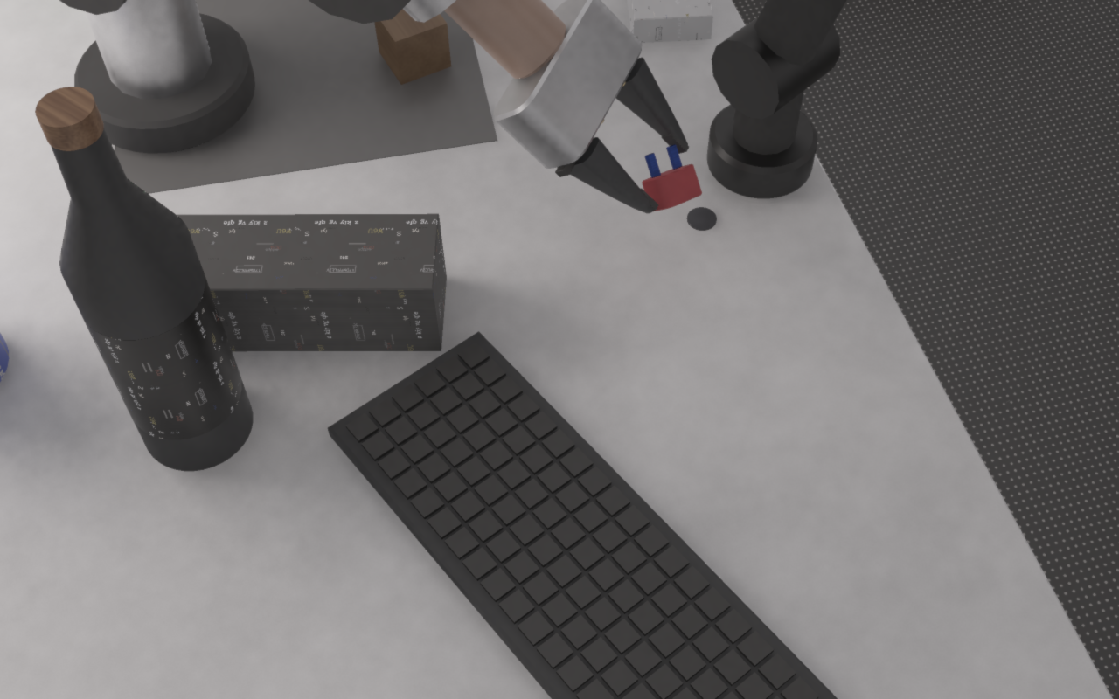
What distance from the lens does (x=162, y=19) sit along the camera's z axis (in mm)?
1018

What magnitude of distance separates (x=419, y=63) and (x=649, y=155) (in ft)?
0.91

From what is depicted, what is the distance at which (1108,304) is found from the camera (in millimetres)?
2105

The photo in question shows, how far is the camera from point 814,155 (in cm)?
104.5

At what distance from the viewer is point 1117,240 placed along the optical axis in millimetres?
2182

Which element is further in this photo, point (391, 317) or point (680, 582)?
point (391, 317)

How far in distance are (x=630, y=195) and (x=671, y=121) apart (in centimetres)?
6.8

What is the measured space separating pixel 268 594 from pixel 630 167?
44.6 cm

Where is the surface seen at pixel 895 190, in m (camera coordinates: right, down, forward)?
(0.567, -0.268, 2.252)

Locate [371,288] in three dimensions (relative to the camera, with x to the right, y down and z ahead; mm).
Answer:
(-128, -41, 908)

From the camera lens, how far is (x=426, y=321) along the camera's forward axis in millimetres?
937

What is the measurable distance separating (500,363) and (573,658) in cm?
22.8

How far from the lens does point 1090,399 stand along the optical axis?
2.00 meters

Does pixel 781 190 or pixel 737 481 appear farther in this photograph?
pixel 781 190

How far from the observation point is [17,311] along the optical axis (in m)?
0.99

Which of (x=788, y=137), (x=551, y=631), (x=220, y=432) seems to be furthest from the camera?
(x=788, y=137)

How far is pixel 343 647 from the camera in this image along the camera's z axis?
32.75 inches
